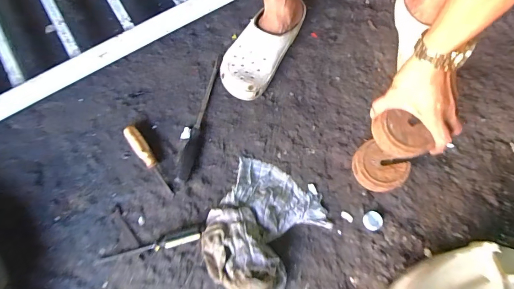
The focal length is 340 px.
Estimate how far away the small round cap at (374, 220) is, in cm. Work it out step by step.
Opposite edges: (362, 220), (383, 220)
Real size parallel to the image plane: about 4.0 cm
Size in the image = 383 - 362 = 21 px
Distance = focal length * real size / size in the image = 340 * 4.0 / 21 = 64.8 cm
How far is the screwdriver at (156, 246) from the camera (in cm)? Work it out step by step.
Opposite edges: (95, 265), (201, 228)
Real size parallel to the image plane: about 21.1 cm
Size in the image = sqrt((201 - 95)^2 + (265 - 228)^2) = 112 px
Distance = focal length * real size / size in the image = 340 * 21.1 / 112 = 64.1 cm
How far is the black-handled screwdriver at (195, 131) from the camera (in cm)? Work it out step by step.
Opposite edges: (215, 60), (187, 181)
Real size parallel to the image plane: about 25.4 cm
Size in the image = sqrt((215 - 187)^2 + (181 - 60)^2) = 124 px
Distance = focal length * real size / size in the image = 340 * 25.4 / 124 = 69.6 cm
